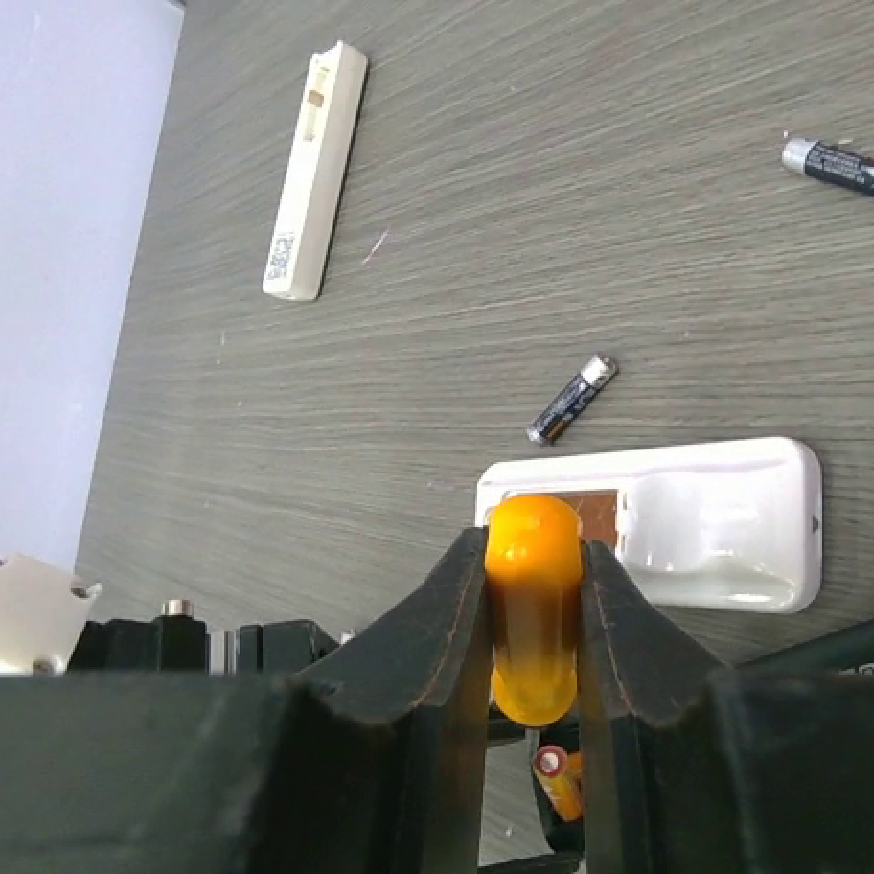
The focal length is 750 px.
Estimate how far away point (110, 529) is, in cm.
62.7
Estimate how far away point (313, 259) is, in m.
0.43
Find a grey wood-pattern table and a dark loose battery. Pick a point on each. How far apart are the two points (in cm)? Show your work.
Grey wood-pattern table: at (700, 269), depth ~ 25.4 cm
Dark loose battery: at (572, 399), depth ~ 27.5 cm
Offset across the image ~ 6.0 cm
Depth offset = 27.5 - 25.4 = 2.1 cm
Total distance = sqrt(offset across the image**2 + depth offset**2) = sqrt(6.0**2 + 2.1**2) = 6.4 cm
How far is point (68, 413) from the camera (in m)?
0.72
